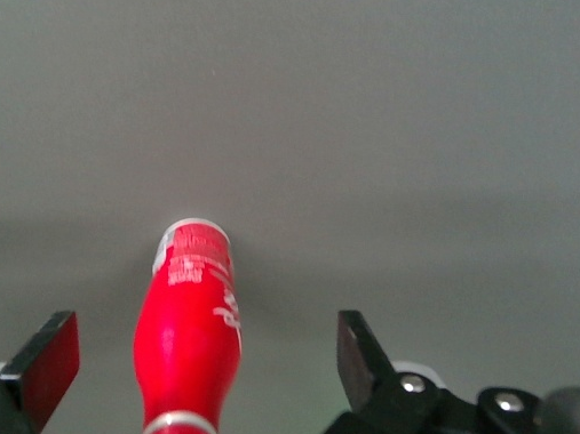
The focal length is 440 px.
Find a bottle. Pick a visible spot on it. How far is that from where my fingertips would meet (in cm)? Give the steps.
Where the fingertips would meet: at (202, 318), depth ≈ 15.5 cm
Bottle: at (189, 334), depth ≈ 18.3 cm
Ahead = object depth − fingertip depth = 18.3 − 15.5 = 2.8 cm
Right of the fingertips ≈ -0.7 cm
Down from the fingertips ≈ 1.6 cm
Distance = √(ahead² + right² + down²) = √(2.8² + (-0.7)² + 1.6²) = 3.3 cm
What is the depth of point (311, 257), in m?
0.321
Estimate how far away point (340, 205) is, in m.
0.313
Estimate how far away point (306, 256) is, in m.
0.320
